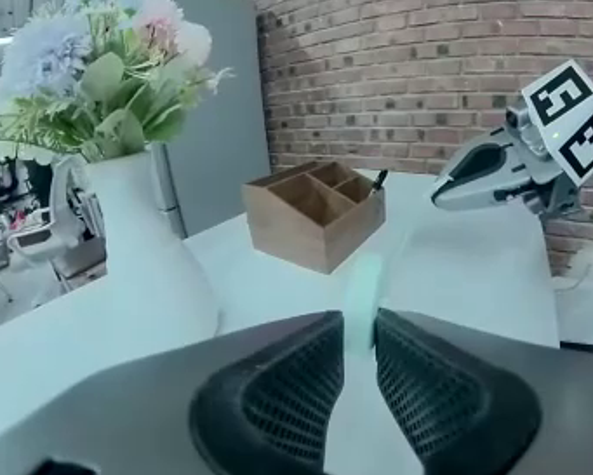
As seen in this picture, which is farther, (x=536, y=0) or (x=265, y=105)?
(x=265, y=105)

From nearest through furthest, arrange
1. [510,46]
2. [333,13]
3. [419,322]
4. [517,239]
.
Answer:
[419,322] < [517,239] < [510,46] < [333,13]

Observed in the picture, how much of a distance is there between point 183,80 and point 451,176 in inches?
11.50

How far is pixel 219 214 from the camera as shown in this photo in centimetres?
110.6

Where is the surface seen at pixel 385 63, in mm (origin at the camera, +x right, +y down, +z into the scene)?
(293, -607, 752)

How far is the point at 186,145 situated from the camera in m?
0.910

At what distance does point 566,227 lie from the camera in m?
0.590

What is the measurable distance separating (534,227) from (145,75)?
574 mm

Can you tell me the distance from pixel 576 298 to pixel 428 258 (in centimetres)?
89.1

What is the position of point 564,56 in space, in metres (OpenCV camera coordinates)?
(0.747, -0.489, 0.384)

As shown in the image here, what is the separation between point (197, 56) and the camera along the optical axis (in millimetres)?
217

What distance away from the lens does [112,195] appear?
19.8 centimetres

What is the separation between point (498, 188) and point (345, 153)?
0.888 meters

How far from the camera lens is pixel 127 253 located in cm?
21.7

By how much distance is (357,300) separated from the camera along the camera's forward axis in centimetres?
12.0

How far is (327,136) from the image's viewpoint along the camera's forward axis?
104.8cm

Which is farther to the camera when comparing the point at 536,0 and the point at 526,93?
the point at 536,0

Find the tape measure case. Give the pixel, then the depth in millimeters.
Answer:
(364, 294), 120 millimeters
